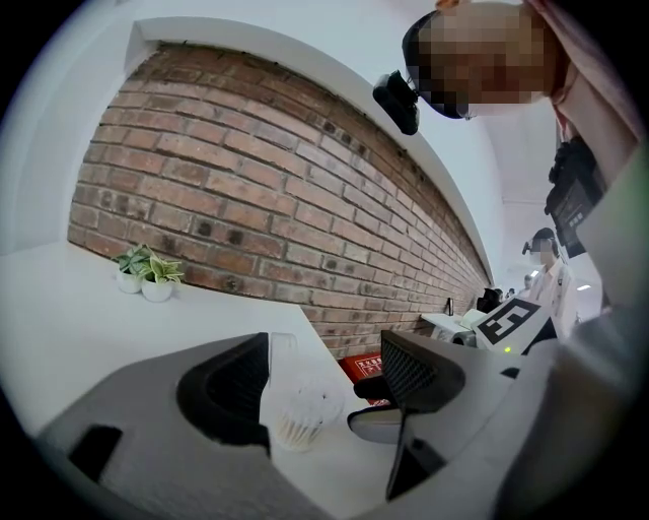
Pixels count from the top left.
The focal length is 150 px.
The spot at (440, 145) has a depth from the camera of forty-five centimetres.
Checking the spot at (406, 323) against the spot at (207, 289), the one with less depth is the spot at (207, 289).
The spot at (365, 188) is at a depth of fifty centimetres.
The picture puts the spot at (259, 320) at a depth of thirty centimetres.
